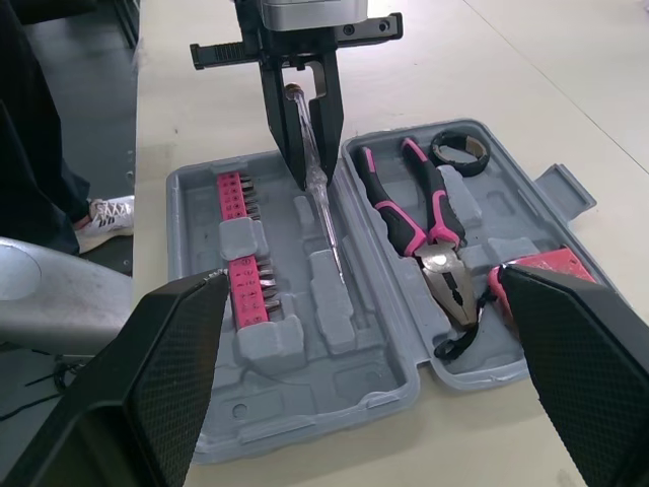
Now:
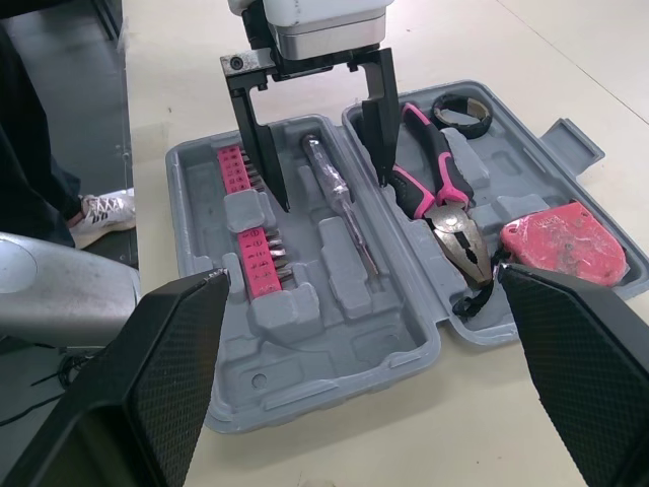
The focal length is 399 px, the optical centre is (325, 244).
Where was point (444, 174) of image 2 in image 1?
[437, 212]
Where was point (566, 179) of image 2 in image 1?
[557, 223]
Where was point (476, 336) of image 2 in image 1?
[455, 380]
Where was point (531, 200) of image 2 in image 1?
[522, 244]
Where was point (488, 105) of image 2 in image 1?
[486, 144]
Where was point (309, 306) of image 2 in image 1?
[294, 340]
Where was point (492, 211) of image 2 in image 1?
[482, 252]
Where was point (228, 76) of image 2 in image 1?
moved
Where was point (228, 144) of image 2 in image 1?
[228, 170]
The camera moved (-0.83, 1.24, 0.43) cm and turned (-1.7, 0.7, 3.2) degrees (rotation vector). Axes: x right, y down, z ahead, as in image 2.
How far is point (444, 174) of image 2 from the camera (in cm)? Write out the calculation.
Match in image 1: (437, 212)
Lens distortion: small
Without the rotation = (437, 212) rotated by (1.7, -0.7, -3.2) degrees = (430, 194)
Shift in y = 194 - 174 = 20 px
Pixels from centre = 194 - 244 = -50 px
Depth = (focal length · move down - pixels from centre · move ahead) / shift = (399 · 1.24 - (-50) · 0.43) / 20 = (494.76 - (-21.5)) / 20 = 516.26 / 20 = 25.8 cm
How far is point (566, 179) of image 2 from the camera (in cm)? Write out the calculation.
Match in image 1: (557, 223)
Lens distortion: small
Without the rotation = (557, 223) rotated by (1.7, -0.7, -3.2) degrees = (549, 199)
Shift in y = 199 - 179 = 20 px
Pixels from centre = 199 - 244 = -45 px
Depth = (focal length · move down - pixels from centre · move ahead) / shift = (399 · 1.24 - (-45) · 0.43) / 20 = (494.76 - (-19.35)) / 20 = 514.11 / 20 = 25.7 cm
